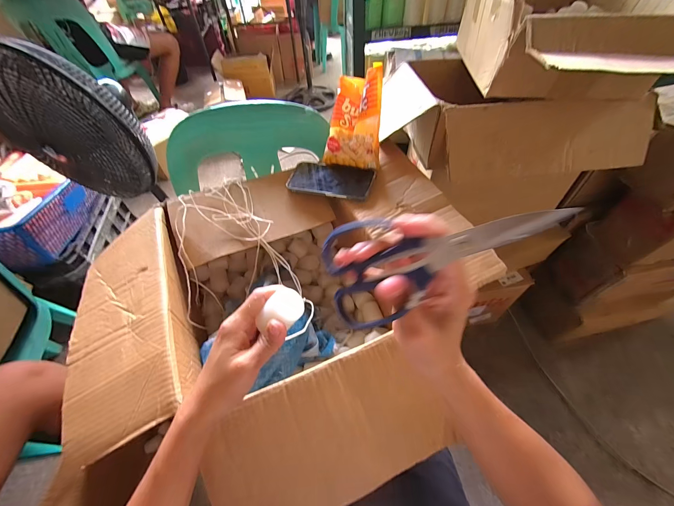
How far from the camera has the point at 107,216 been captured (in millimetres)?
1240

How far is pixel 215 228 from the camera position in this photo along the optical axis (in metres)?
0.538

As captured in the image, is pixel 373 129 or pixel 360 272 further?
pixel 373 129

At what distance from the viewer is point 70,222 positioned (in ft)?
3.430

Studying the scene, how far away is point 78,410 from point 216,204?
1.198ft

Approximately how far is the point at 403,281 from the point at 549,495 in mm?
241

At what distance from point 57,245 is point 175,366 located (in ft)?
3.261

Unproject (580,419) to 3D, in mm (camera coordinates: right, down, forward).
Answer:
(790, 540, 921)

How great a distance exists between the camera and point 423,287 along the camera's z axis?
20.6 cm

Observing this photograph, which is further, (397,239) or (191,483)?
(191,483)

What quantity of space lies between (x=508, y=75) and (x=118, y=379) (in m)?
0.779

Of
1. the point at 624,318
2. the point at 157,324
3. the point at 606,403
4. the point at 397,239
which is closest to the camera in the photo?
the point at 397,239

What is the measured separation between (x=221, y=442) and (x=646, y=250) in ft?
3.718

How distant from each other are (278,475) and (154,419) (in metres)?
0.157

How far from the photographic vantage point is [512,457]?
25.4 cm

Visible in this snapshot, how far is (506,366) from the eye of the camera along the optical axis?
99.0 centimetres

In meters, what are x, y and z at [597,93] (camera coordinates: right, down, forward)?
(0.479, -0.293, 0.521)

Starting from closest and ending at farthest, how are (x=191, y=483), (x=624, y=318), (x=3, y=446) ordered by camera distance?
(x=191, y=483), (x=3, y=446), (x=624, y=318)

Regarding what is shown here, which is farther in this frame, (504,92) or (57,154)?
(57,154)

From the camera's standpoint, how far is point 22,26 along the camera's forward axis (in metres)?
1.547

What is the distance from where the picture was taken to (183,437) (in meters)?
0.252

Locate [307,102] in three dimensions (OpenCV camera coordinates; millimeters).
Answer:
(-252, -1266, 2391)

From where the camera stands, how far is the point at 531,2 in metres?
0.797
